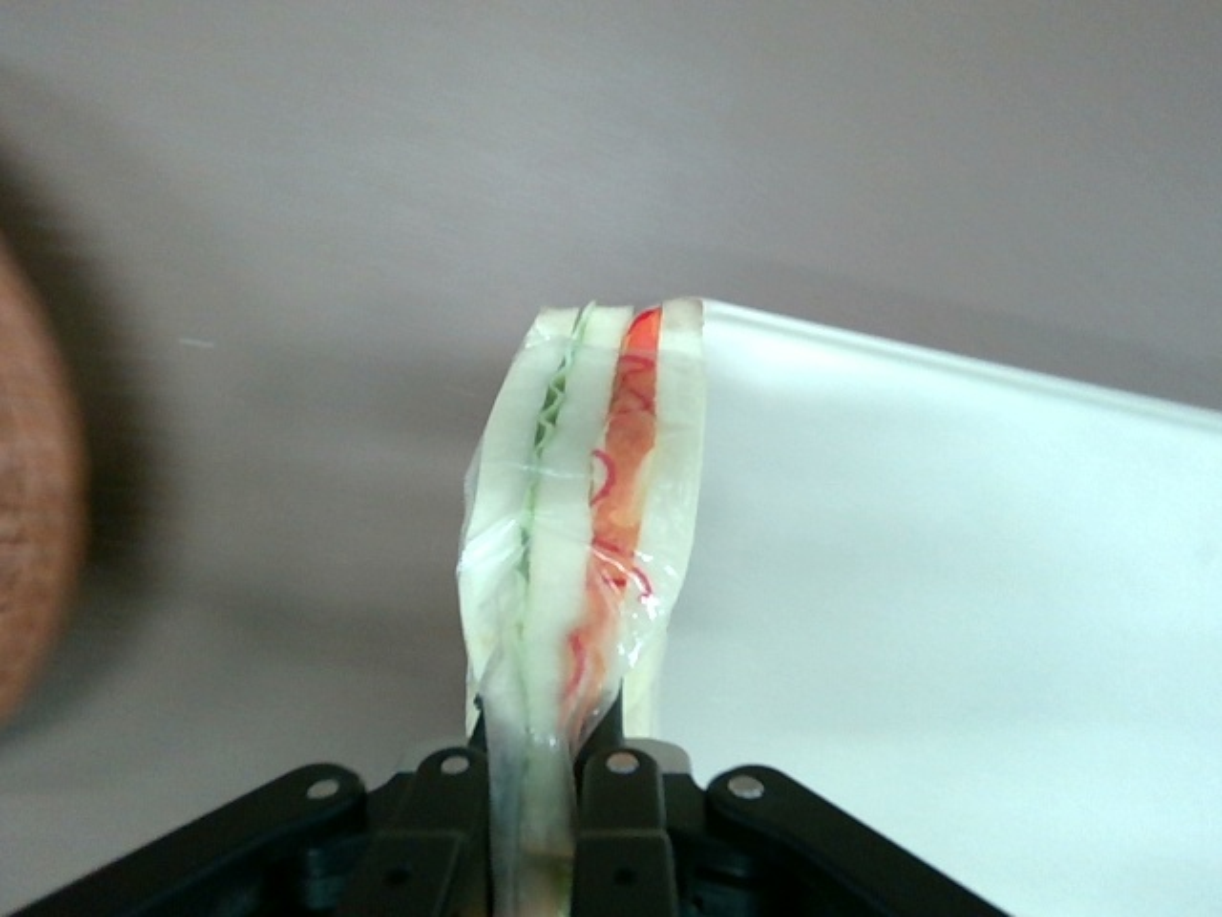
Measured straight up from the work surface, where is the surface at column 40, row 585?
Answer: 5.3 cm
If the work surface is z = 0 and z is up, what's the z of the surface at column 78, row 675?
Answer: 0.0 cm
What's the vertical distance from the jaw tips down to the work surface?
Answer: 13.4 cm
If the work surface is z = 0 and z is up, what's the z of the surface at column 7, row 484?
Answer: 5.3 cm
